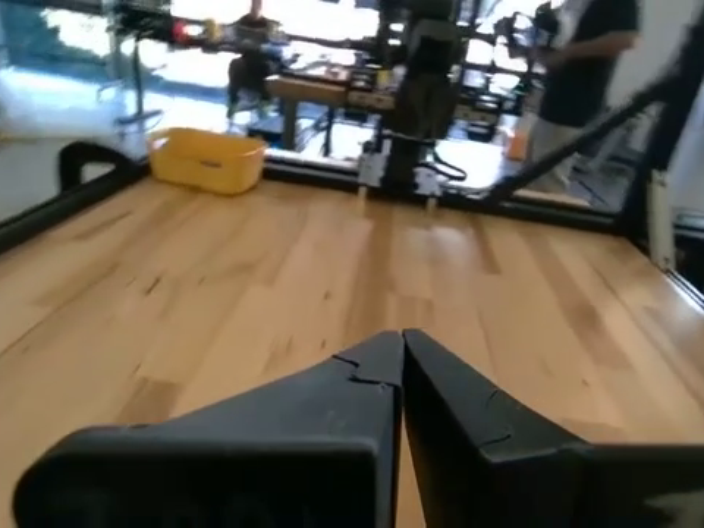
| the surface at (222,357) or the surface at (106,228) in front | The surface at (222,357). |
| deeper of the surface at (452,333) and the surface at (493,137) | The surface at (493,137). |
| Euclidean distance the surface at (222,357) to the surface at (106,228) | 10.3 inches. |
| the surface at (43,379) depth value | 12.0 inches. |
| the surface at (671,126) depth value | 26.0 inches. |
